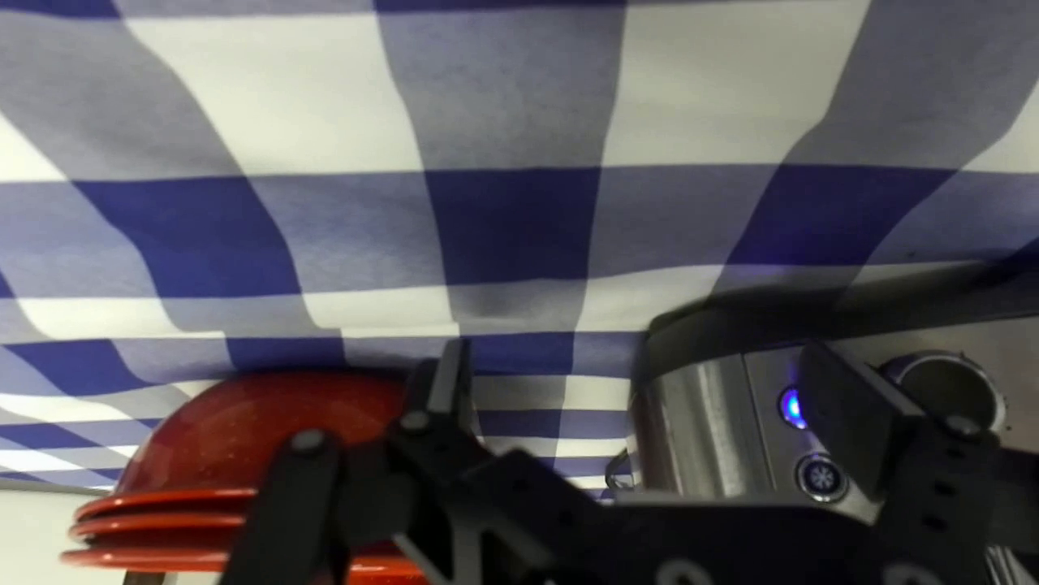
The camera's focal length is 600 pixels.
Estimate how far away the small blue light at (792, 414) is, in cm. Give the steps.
Actual span ≈ 1.1 cm
Endpoints: (785, 389), (796, 428)
Span in pixels = √((796 − 785)² + (428 − 389)²) = 41 px
Distance = focal length × actual span ÷ span in pixels = 600 × 1.1 ÷ 41 = 16.1 cm
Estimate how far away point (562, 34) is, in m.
0.109
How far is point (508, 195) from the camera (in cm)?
14.9
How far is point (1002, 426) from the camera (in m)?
0.154
